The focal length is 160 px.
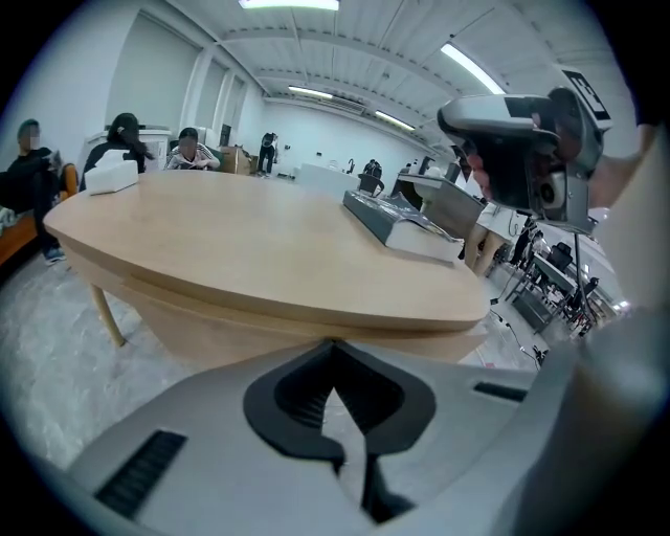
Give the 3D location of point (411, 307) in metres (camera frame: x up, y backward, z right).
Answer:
(-0.035, -0.122, 0.066)

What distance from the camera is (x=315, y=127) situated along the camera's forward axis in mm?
3843

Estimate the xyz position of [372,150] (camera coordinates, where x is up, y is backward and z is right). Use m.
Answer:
(3.603, -4.236, 1.215)

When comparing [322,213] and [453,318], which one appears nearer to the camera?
[453,318]

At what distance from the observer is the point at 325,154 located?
4342 millimetres

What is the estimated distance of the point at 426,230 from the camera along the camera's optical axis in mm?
222

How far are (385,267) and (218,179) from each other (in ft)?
1.525

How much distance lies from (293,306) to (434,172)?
1.346m

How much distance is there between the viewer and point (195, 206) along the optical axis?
0.549 ft

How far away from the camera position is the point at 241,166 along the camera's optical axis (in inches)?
118.54

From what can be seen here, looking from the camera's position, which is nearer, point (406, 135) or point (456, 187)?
point (456, 187)

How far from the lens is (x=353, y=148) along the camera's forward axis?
4219 mm

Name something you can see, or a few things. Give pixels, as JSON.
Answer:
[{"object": "drawer", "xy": [242, 334]}]

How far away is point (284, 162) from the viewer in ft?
14.539

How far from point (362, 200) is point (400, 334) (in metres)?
0.274

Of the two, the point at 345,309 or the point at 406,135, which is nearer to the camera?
the point at 345,309

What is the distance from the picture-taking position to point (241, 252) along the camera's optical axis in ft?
0.390

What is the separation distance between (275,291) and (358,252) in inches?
4.33
